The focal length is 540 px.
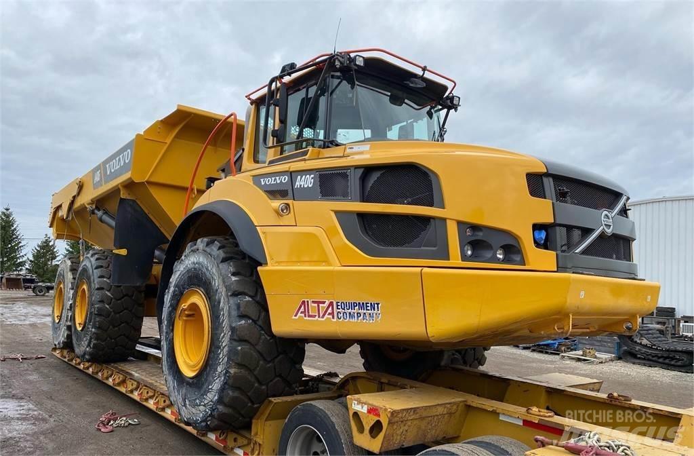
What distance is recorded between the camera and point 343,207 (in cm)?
335

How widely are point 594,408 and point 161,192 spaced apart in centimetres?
521

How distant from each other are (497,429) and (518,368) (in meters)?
7.70

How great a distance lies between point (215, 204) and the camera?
432 cm

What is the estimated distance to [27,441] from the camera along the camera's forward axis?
4.77 metres

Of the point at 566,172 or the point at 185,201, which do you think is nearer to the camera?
the point at 566,172

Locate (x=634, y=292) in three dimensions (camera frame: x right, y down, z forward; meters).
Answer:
(1.78, 0.40, 3.32)

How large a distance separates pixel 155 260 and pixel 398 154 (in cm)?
518

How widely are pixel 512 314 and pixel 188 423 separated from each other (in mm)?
2769

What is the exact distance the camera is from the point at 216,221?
4.94 metres

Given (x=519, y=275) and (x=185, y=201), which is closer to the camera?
(x=519, y=275)

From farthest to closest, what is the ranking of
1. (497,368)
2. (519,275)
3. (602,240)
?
(497,368) → (602,240) → (519,275)

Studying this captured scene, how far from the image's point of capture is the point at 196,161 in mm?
6719

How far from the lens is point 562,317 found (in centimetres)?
293

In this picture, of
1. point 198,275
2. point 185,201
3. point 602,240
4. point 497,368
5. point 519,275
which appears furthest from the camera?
point 497,368

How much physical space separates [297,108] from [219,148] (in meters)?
2.91

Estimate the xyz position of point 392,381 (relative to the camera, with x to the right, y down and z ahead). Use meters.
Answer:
(0.33, 1.11, 3.89)

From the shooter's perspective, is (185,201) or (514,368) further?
(514,368)

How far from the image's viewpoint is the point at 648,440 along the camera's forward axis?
8.49 feet

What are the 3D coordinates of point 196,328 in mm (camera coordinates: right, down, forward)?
(-1272, 847, 4539)

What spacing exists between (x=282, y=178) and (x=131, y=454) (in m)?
2.75

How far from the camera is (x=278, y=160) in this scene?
413 centimetres

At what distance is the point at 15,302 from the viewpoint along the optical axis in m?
23.8
